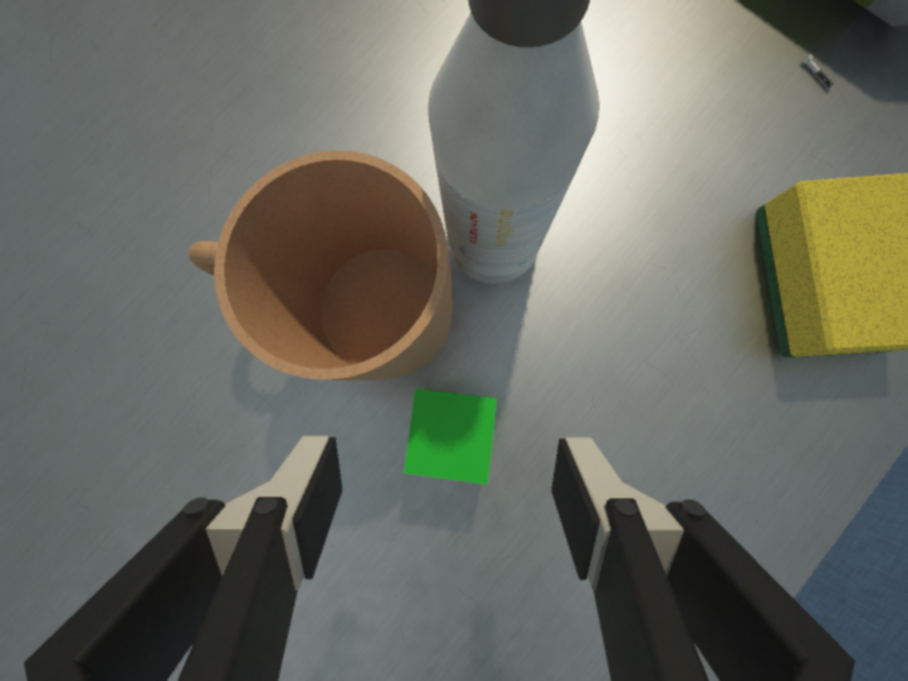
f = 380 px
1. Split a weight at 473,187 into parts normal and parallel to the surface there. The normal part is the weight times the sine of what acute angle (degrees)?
0
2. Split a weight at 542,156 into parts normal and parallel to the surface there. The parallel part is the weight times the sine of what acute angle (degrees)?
64
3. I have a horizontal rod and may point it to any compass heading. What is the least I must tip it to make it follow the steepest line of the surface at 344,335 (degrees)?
0
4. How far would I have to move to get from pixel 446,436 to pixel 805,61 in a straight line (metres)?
0.328
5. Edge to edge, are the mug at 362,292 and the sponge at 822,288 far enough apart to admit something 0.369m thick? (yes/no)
No
